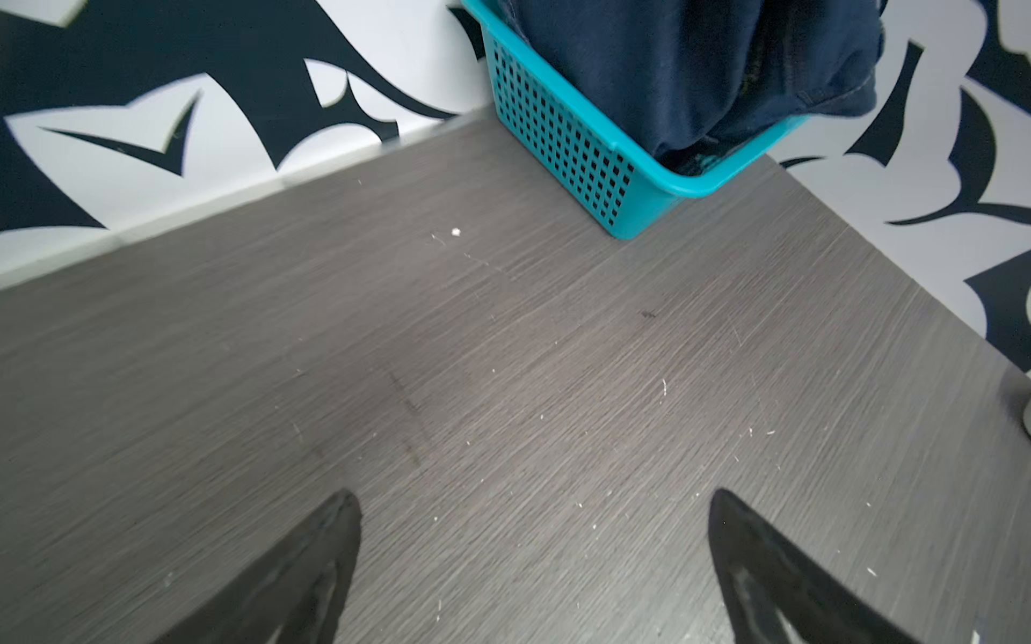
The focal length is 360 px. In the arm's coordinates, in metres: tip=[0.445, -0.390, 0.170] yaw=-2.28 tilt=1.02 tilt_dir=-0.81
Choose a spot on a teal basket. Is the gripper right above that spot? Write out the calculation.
Teal basket: at (621, 184)
Spot straight below the gripper: (484, 532)
Gap right in the image ≈ 0.090 m
Gap up in the image ≈ 0.217 m
Image right, in the arm's axes = (cos(yaw), sin(yaw)) = (cos(-2.28), sin(-2.28)) = (-0.651, -0.759)
Image up, in the arm's axes = (-sin(yaw), cos(yaw)) = (0.759, -0.651)
Move = gap right * image right + gap up * image up = 0.090 * (-0.651, -0.759) + 0.217 * (0.759, -0.651) = (0.106, -0.210) m
Target = tip + move = (0.445, -0.390) + (0.106, -0.210) = (0.551, -0.600) m
Length of the move = sqrt(0.106^2 + (-0.210)^2) = 0.235 m
Lined up (within 0.02 m)? 0.235 >= 0.02, so no
